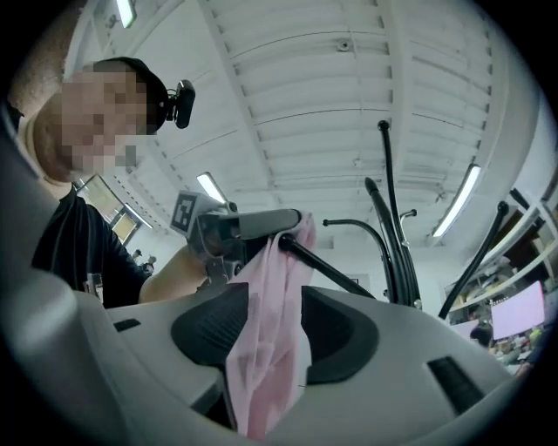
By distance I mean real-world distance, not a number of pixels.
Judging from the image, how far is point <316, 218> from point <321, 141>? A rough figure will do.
Approximately 4 feet.
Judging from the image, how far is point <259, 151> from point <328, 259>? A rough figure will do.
Approximately 7 feet.
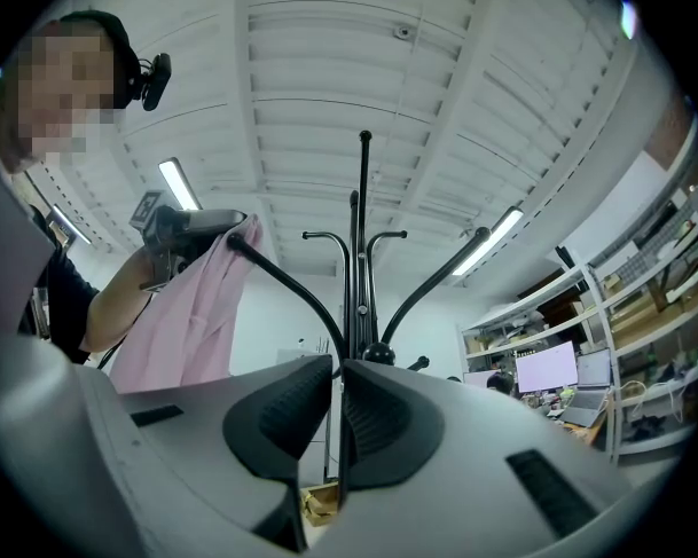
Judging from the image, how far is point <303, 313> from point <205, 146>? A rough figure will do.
Approximately 7 feet.
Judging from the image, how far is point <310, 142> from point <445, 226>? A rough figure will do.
Approximately 6 feet.
